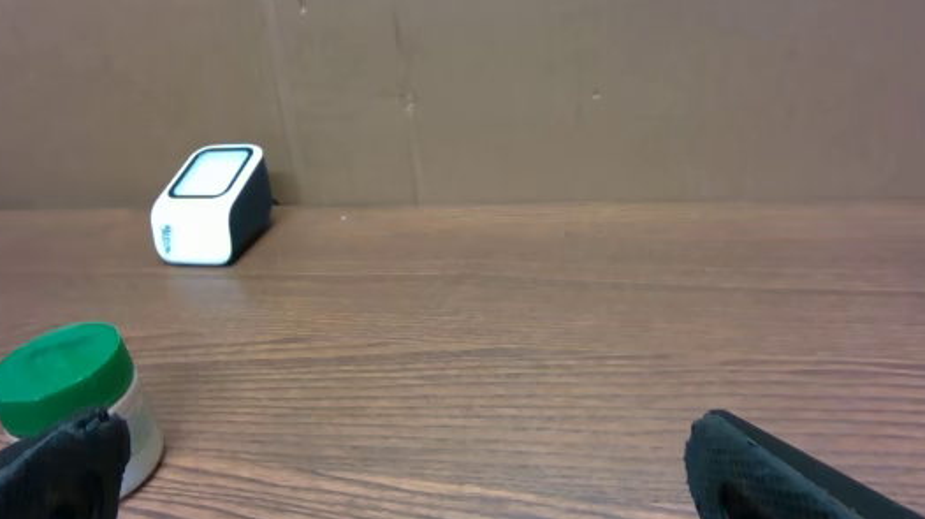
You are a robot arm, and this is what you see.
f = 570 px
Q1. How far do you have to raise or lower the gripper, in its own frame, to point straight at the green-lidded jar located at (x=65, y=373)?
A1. down 12.0 cm

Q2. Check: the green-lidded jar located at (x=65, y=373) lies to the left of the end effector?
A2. yes

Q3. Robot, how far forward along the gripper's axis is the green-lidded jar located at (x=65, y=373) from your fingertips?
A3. 16.3 cm

